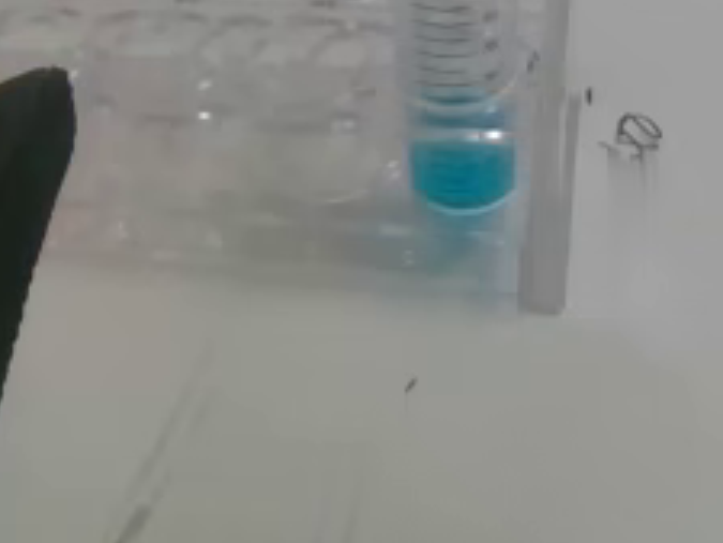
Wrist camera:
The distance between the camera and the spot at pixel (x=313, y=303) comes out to 29.7 cm.
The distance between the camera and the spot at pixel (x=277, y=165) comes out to 32.4 cm.
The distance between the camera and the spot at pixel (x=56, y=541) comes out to 26.9 cm.
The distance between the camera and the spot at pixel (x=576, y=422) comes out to 26.7 cm.
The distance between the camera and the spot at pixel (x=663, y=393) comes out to 26.9 cm.
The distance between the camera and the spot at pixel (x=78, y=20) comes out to 28.2 cm.
